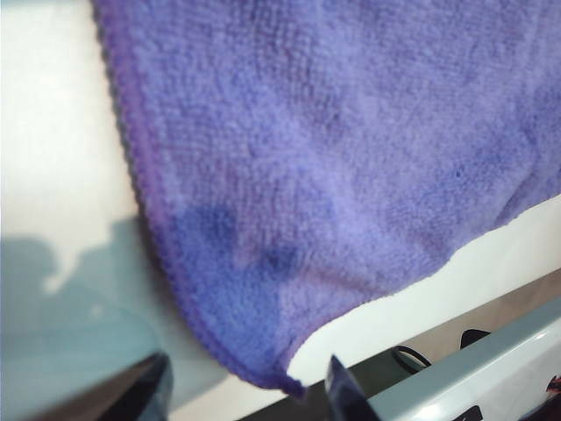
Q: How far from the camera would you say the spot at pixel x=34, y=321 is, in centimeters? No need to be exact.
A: About 8 centimeters.
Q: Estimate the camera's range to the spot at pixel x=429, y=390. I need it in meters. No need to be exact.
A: About 0.27 meters.
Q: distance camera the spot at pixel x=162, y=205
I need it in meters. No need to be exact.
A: Roughly 0.09 meters from the viewpoint.
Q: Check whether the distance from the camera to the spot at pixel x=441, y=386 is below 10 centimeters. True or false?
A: false
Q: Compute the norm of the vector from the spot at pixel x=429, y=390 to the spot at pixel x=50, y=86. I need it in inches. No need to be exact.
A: Straight line: 11 inches.
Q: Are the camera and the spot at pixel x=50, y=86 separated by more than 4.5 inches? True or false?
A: false
